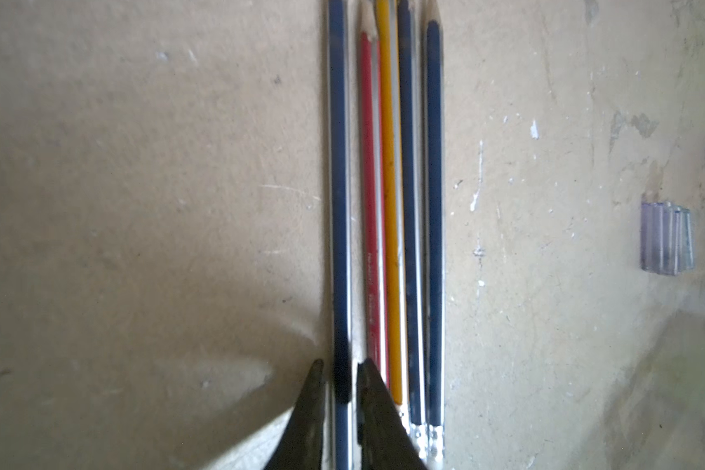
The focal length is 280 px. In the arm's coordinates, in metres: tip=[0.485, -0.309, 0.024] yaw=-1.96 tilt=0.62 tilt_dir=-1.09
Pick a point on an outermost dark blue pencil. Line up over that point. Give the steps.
Outermost dark blue pencil: pixel (339, 189)
Spot straight below the gripper: (338, 371)
Offset right in the image ≈ 0.000 m
Offset up in the image ≈ 0.061 m
Image right, in the arm's axes = (cos(yaw), sin(yaw)) = (cos(-1.96), sin(-1.96)) = (-0.379, -0.925)
Image up, in the arm's axes = (-sin(yaw), cos(yaw)) = (0.925, -0.379)
Move = offset right × image right + offset up × image up = 0.000 × (-0.379, -0.925) + 0.061 × (0.925, -0.379) = (0.056, -0.023) m
Target = tip + move = (0.485, -0.309) + (0.056, -0.023) = (0.541, -0.332) m
Length of the move = √(0.056² + (-0.023)²) = 0.061 m
Lined up already (within 0.02 m)? 0.061 ≥ 0.02, so no
